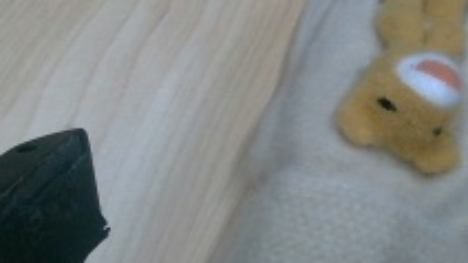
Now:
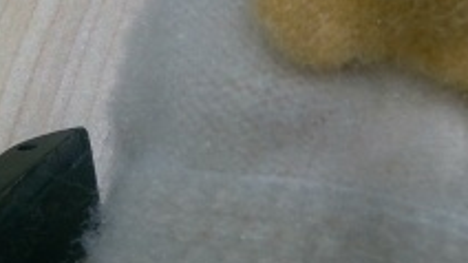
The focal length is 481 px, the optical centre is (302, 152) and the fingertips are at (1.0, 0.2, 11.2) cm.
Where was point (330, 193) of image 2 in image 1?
[359, 191]
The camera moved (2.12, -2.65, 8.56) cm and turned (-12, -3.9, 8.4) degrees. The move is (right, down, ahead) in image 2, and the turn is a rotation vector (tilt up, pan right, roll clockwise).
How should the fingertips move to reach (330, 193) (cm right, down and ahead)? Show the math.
Same point in image 1: (359, 191)
Lens distortion: small
With the camera's turn undone = (359, 191) rotated by (12, 3.9, -8.4) degrees = (391, 79)
Parallax in y = 79 - 193 = -114 px
Pixels from centre = 79 - 152 = -73 px
Depth = (focal length * move down - pixels from centre * move ahead) / parallax = (481 * (-2.65) - (-73) * 8.56) / (-114) = (-1274.65 - (-624.88)) / (-114) = -649.77 / (-114) = 5.7 cm
Right of the camera = (x - centre x) * depth / focal length = (330 - 302) * 5.7 / 481 = 0.3 cm
Down from the camera = (y - centre y) * depth / focal length = (193 - 152) * 5.7 / 481 = 0.5 cm
From the fingertips = (right, down, depth) - fingertips = (0.3, 0.5, 5.7) - (1.0, 0.2, 11.2) = (-0.7, 0.3, -5.5) cm
Is that point where the fingertips would close? no
